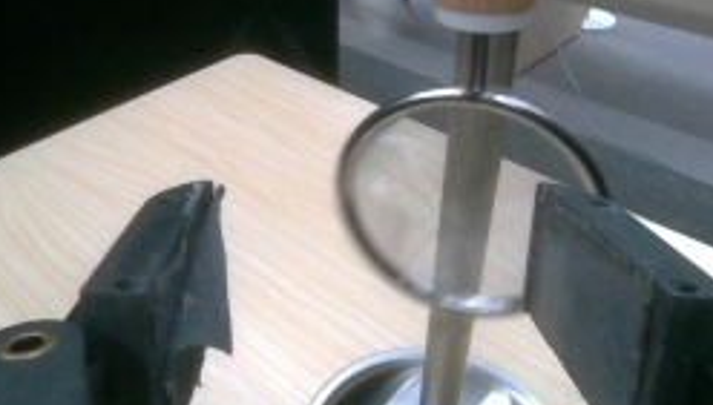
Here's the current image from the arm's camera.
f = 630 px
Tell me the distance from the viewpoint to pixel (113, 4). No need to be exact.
Roughly 1.00 m.

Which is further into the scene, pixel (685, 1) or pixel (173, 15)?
The farther one is pixel (685, 1).

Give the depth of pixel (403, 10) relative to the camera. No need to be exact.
2.54 m or so.

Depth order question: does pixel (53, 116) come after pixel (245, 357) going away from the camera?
Yes.

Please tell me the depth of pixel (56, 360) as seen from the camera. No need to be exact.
It's roughly 0.06 m from the lens.

